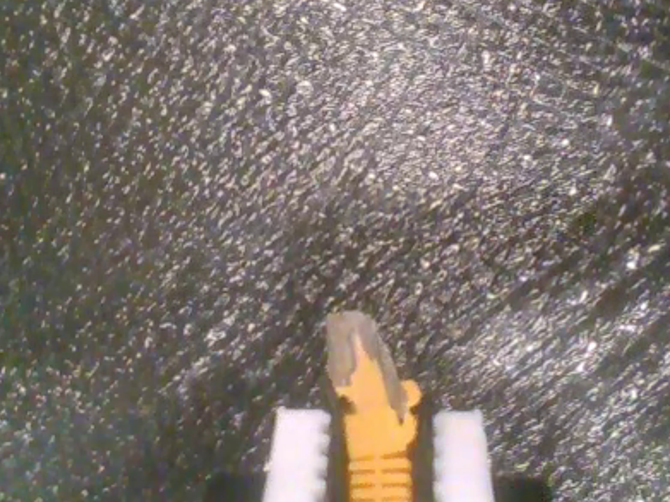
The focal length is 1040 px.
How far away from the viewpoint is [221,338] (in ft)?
1.105

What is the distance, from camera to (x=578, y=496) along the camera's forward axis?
1.049 ft

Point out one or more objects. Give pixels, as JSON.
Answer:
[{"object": "cable", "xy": [377, 465]}]

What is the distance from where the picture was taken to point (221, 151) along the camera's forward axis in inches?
13.39

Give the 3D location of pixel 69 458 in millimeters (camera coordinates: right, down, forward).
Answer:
(-84, 66, 341)

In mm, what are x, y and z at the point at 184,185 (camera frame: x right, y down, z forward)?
(-49, -21, 341)

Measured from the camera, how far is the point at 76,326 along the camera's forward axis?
0.343 meters

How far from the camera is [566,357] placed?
32.4 cm

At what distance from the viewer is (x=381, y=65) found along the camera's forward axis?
0.337 meters

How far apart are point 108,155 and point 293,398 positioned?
0.326 feet

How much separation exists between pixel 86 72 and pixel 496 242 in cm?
14.5

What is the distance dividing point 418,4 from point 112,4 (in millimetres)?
101

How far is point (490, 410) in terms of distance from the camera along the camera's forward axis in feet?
1.068

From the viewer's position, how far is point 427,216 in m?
0.331
